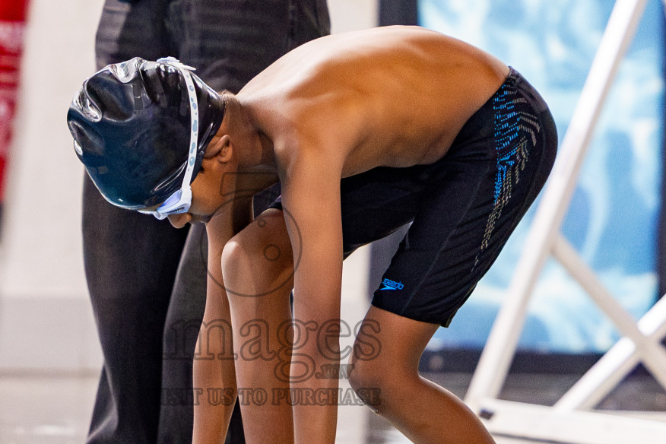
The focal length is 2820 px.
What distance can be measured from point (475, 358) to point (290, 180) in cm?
961

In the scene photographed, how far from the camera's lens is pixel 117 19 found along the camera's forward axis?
17.7 ft

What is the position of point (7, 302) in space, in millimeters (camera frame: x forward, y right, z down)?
(12300, -1420, 353)

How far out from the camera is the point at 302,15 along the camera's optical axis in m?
5.31

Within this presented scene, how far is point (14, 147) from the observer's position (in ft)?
40.5

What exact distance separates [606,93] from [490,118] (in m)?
5.07

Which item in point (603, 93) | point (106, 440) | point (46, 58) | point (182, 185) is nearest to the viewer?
point (182, 185)

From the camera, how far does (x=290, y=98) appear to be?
407 cm

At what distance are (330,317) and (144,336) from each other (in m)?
1.61

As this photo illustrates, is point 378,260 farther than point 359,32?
Yes

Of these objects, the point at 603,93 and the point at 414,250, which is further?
the point at 603,93

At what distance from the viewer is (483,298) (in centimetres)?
1353

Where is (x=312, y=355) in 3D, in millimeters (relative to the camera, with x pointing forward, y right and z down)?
(3903, -29, 185)

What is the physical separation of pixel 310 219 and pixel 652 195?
9944mm

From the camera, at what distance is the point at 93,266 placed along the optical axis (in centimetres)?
550

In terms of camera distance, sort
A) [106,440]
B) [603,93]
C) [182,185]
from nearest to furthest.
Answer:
[182,185]
[106,440]
[603,93]

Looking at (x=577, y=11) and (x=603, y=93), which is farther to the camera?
(x=577, y=11)

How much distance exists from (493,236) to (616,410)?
22.3 ft

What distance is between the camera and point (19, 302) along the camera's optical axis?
12.3 metres

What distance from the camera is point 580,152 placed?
371 inches

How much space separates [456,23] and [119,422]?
26.8ft

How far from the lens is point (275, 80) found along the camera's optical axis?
14.0 feet

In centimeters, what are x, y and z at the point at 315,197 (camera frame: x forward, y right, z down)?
(385, -2, -3)
